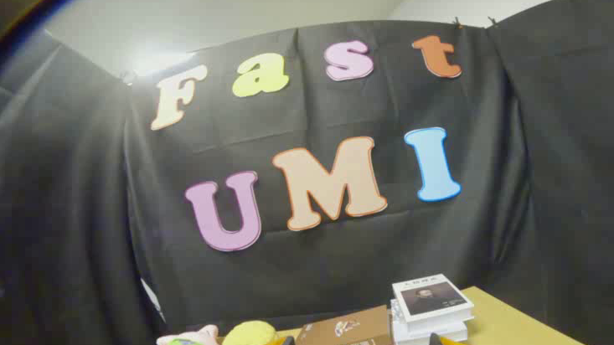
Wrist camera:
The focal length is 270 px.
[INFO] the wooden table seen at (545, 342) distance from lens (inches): 12.1
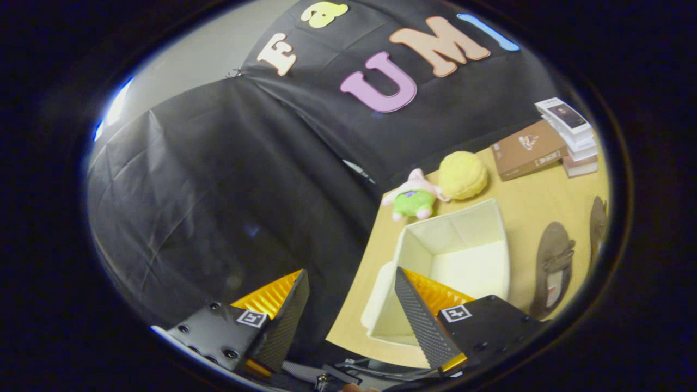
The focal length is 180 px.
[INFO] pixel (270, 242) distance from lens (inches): 22.9
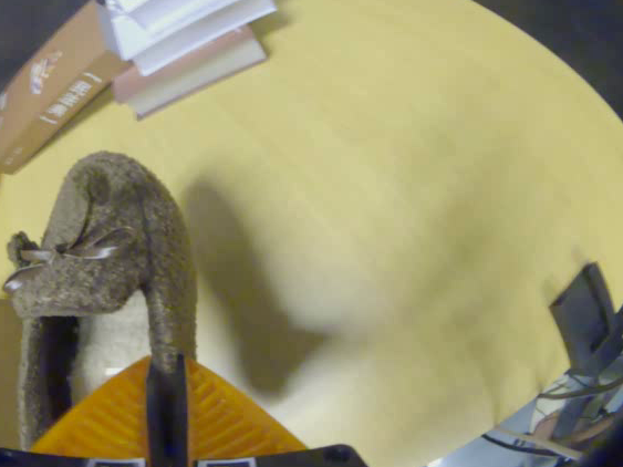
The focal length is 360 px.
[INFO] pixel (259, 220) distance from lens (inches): 12.1
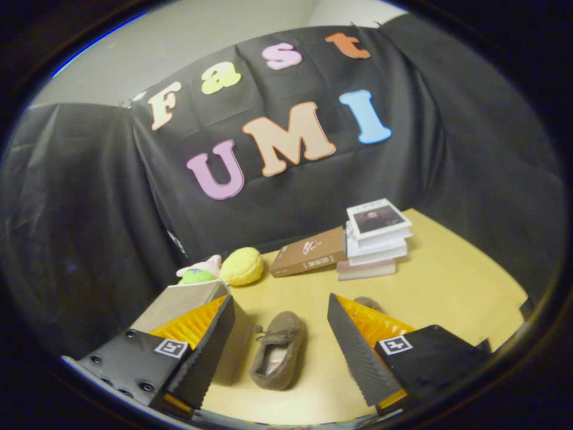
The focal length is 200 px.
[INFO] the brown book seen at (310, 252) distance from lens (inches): 25.2
